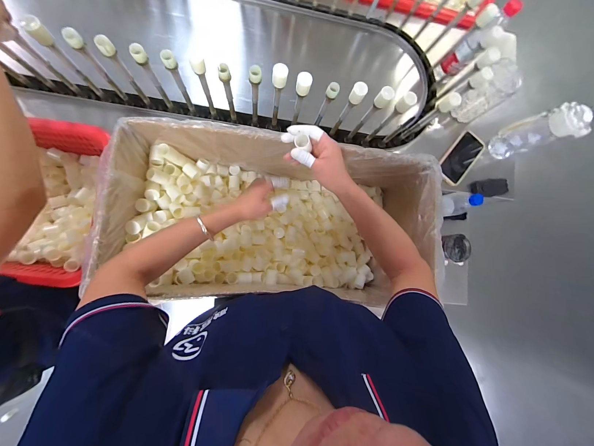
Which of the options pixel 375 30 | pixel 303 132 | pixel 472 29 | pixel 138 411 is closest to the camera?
pixel 138 411

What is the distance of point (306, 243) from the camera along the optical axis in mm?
690

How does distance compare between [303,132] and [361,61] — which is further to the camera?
[361,61]

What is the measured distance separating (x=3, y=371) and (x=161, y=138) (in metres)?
0.518

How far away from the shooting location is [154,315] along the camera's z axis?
32.8 centimetres

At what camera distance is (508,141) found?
2.337ft

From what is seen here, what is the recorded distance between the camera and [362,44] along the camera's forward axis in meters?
0.789

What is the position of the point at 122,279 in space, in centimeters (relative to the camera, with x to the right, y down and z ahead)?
(-24.4, 7.9, 34.9)

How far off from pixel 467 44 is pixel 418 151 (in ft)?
0.877

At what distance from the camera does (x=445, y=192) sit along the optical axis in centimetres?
76.2

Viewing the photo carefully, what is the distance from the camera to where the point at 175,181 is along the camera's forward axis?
1.876 ft

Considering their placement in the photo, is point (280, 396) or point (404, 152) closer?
point (280, 396)

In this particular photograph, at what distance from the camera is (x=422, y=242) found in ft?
1.736

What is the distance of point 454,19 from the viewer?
625 mm

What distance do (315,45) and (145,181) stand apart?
0.699 m

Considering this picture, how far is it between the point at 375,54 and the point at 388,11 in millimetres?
126

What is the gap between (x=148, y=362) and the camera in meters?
0.245

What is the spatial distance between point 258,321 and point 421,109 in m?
0.754

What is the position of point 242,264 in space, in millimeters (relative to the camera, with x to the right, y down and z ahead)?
(-129, 98, 589)

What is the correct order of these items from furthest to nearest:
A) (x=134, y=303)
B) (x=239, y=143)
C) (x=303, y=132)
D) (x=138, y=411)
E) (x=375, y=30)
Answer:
1. (x=375, y=30)
2. (x=239, y=143)
3. (x=303, y=132)
4. (x=134, y=303)
5. (x=138, y=411)

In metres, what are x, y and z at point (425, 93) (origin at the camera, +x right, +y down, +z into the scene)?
(0.376, -0.379, 0.732)

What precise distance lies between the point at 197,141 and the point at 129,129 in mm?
115

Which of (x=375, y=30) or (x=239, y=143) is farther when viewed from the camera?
(x=375, y=30)
